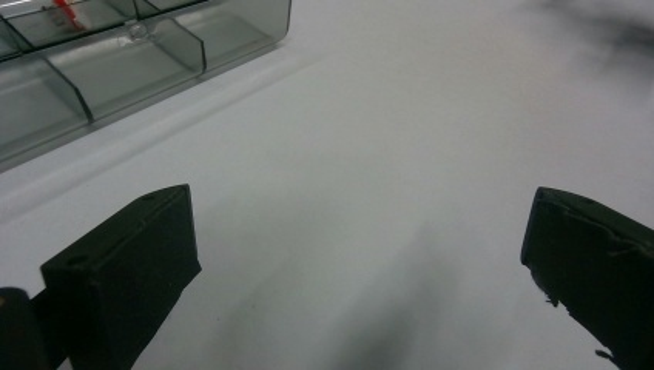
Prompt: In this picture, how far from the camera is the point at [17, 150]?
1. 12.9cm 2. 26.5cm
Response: 1

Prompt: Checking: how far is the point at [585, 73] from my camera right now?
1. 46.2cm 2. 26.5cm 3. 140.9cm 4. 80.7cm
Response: 2

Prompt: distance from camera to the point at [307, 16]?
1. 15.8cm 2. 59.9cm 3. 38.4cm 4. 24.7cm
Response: 4

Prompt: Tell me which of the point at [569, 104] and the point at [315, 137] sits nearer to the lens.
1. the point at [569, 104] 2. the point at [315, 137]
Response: 2

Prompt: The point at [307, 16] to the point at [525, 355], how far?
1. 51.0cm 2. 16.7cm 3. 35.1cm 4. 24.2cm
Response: 4

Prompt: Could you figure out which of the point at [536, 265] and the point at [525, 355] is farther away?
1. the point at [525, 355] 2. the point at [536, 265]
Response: 1

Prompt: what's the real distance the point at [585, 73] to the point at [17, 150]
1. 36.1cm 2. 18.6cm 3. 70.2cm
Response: 1

